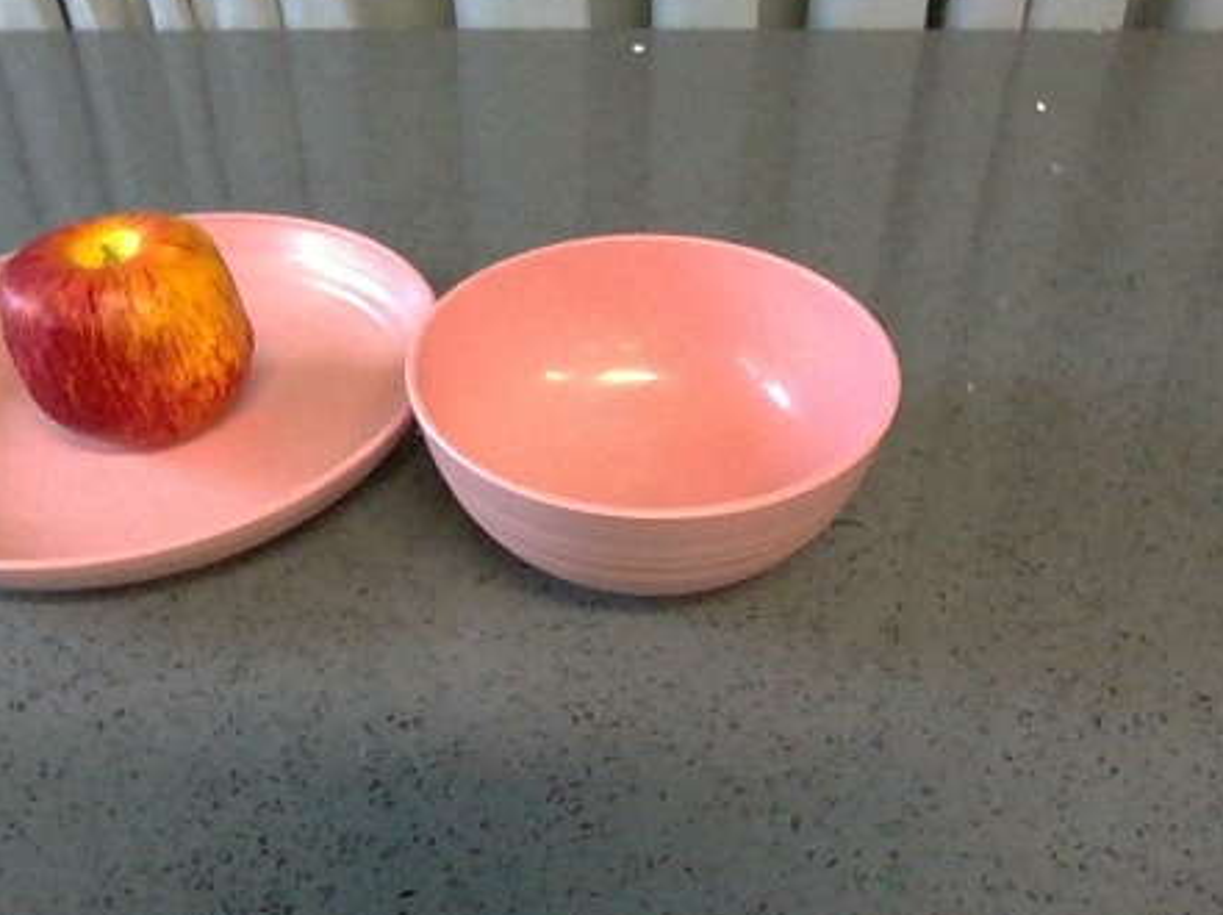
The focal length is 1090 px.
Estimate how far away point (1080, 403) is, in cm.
37.5
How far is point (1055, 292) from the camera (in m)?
0.436
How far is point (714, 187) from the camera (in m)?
0.518
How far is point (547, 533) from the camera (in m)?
0.261
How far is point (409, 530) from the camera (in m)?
0.323
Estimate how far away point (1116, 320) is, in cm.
42.1
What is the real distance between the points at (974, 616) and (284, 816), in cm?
18.5
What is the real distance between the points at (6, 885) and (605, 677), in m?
0.141
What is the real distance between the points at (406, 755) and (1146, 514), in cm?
23.0
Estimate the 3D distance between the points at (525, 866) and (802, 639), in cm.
9.5
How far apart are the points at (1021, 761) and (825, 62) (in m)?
0.498
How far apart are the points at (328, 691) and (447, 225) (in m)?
0.250
